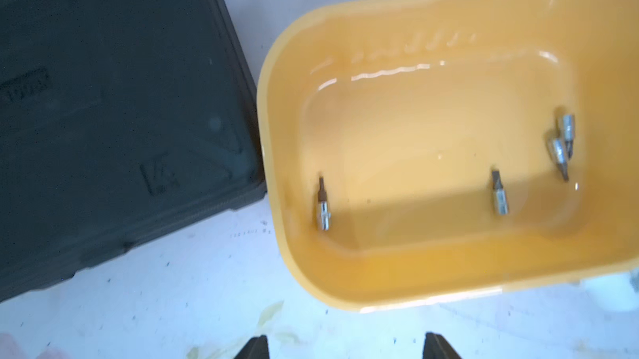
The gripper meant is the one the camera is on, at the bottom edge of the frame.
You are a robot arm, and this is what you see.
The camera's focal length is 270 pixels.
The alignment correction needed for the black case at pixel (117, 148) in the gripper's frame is 12.8 centimeters to the left and 4.5 centimeters up.
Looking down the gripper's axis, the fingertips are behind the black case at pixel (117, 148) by 8.3 centimeters.
